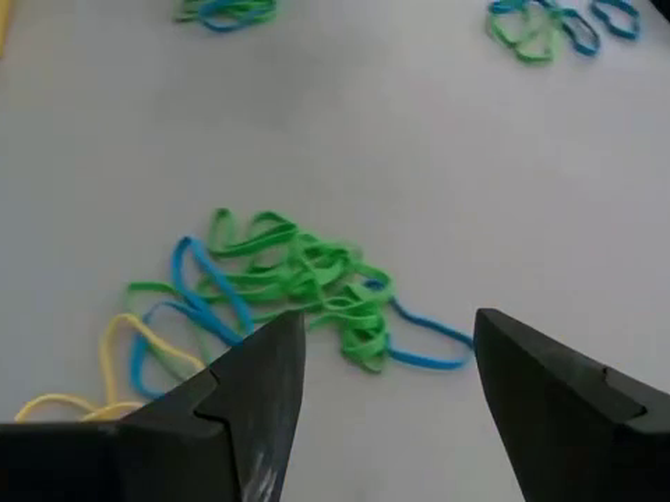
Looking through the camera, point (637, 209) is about 28.9 centimeters away.
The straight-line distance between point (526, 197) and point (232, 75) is 24.7 centimeters.
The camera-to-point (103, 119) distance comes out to 34.7 centimeters.
